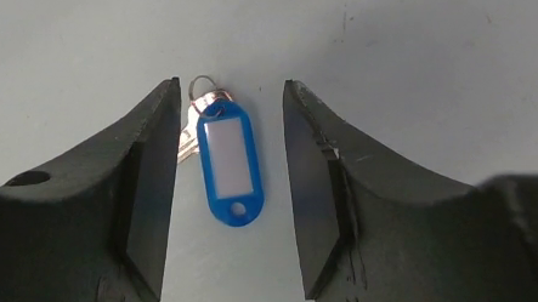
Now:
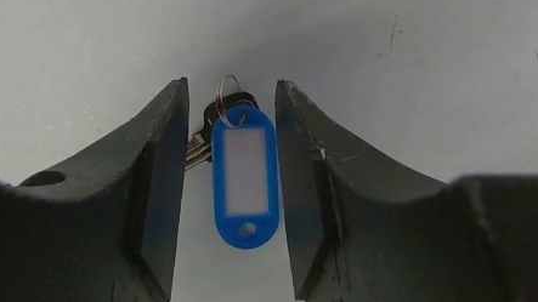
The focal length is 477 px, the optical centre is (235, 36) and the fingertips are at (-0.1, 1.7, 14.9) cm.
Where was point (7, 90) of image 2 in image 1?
[37, 112]
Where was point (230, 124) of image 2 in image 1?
[206, 116]
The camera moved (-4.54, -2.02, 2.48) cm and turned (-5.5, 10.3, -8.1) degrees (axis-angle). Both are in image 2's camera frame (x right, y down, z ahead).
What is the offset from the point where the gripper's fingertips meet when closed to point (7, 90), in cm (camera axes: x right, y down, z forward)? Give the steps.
In image 1: (37, 112)
Lens distortion: small
With the camera's turn undone = (37, 112) rotated by (5.5, -10.3, 8.1) degrees = (-77, 33)
Parallax in x = -77 - 7 = -84 px
Pixels from centre = -77 - 235 = -312 px
Depth = (focal length * move right - pixels from centre * move ahead) / parallax = (477 * (-4.54) - (-312) * 2.48) / (-84) = (-2165.58 - (-773.76)) / (-84) = -1391.82 / (-84) = 16.6 cm
Right of the camera = (x - centre x) * depth / focal length = (7 - 235) * 16.6 / 477 = -7.9 cm
Down from the camera = (y - centre y) * depth / focal length = (90 - 36) * 16.6 / 477 = 1.9 cm
Offset = (right, down, depth) - fingertips = (-7.9, 1.9, 16.6) - (-0.1, 1.7, 14.9) = (-7.8, 0.2, 1.7) cm
Between the fingers? no
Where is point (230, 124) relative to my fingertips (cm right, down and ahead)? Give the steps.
In image 1: (206, 116)
Lens distortion: small
With the camera's turn undone = (206, 116) rotated by (5.5, -10.3, 8.1) degrees = (111, 60)
Parallax in x = 111 - 230 = -119 px
Pixels from centre = 111 - 235 = -124 px
Depth = (focal length * move right - pixels from centre * move ahead) / parallax = (477 * (-4.54) - (-124) * 2.48) / (-119) = (-2165.58 - (-307.52)) / (-119) = -1858.06 / (-119) = 15.6 cm
Right of the camera = (x - centre x) * depth / focal length = (230 - 235) * 15.6 / 477 = -0.2 cm
Down from the camera = (y - centre y) * depth / focal length = (124 - 36) * 15.6 / 477 = 2.9 cm
Offset = (right, down, depth) - fingertips = (-0.2, 2.9, 15.6) - (-0.1, 1.7, 14.9) = (-0.1, 1.2, 0.7) cm
Between the fingers? maybe
